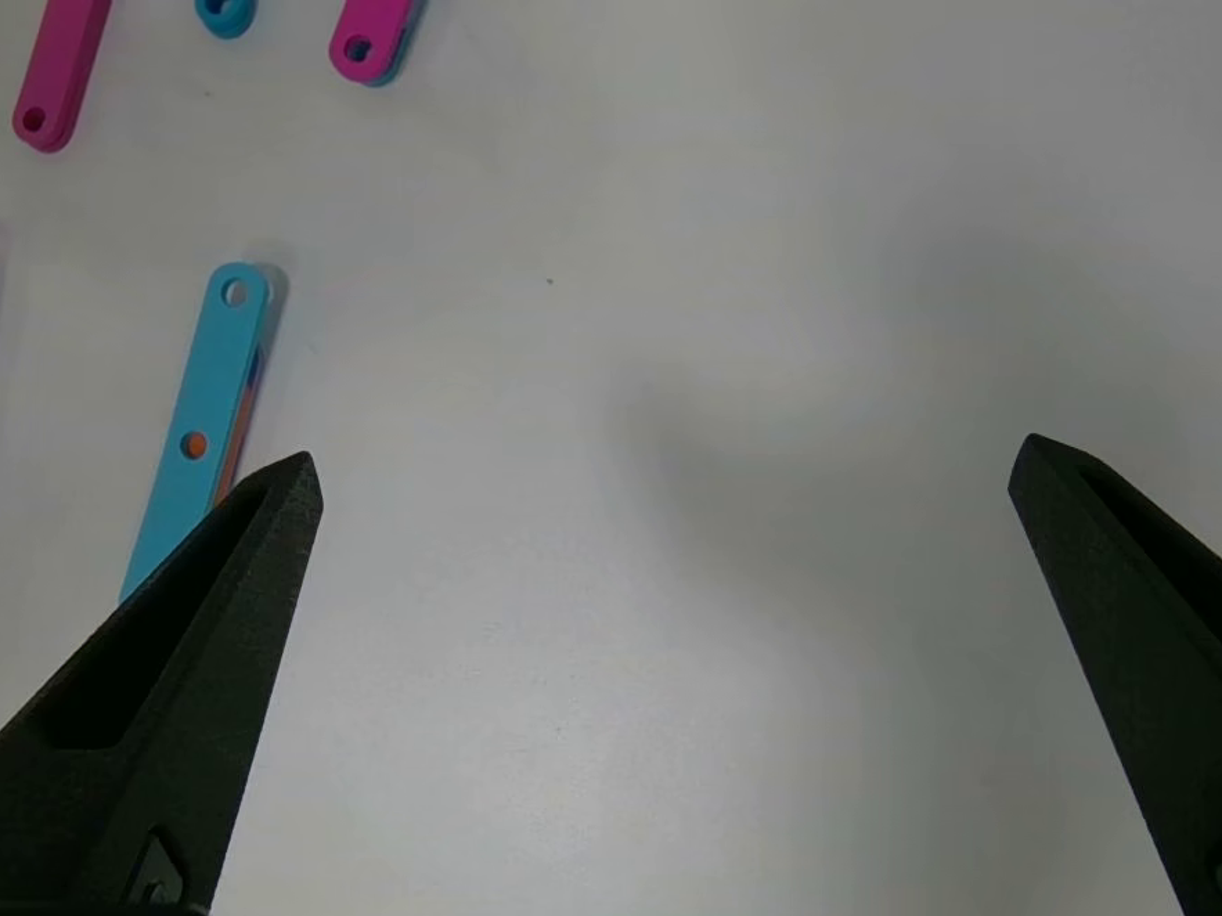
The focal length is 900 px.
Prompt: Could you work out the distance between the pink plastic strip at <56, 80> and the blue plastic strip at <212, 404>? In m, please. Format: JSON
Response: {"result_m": 0.130}

